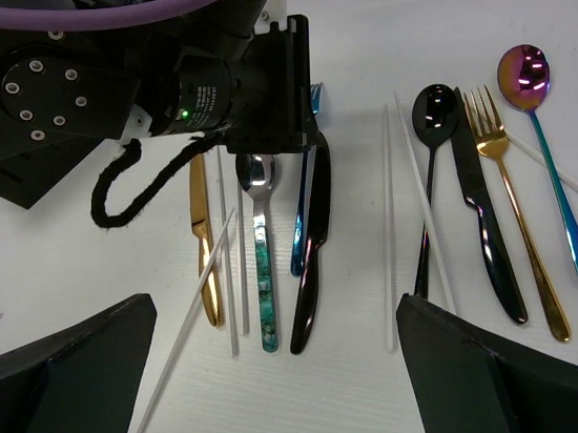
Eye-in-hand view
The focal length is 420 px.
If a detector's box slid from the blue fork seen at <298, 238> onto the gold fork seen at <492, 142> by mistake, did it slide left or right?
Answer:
Right.
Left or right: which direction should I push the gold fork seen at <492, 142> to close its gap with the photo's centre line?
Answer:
Left.
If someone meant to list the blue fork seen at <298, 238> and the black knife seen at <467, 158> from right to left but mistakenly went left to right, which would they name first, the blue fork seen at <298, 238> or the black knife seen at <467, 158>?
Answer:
The blue fork.
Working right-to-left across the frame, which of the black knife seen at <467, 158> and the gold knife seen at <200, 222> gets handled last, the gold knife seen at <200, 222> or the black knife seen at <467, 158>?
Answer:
The gold knife.
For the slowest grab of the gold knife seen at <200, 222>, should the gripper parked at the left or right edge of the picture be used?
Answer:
Right.
